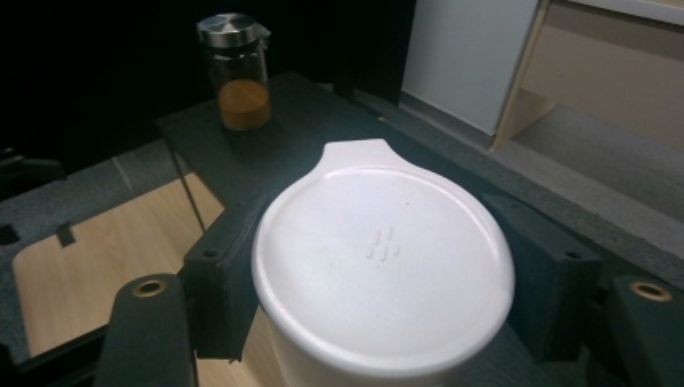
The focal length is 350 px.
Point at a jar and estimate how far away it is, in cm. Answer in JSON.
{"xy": [234, 36], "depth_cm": 31.4}
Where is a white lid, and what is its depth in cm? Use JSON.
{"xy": [383, 265], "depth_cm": 8.1}
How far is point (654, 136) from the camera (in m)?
1.291
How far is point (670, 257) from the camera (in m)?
1.340
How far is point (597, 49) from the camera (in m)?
1.304
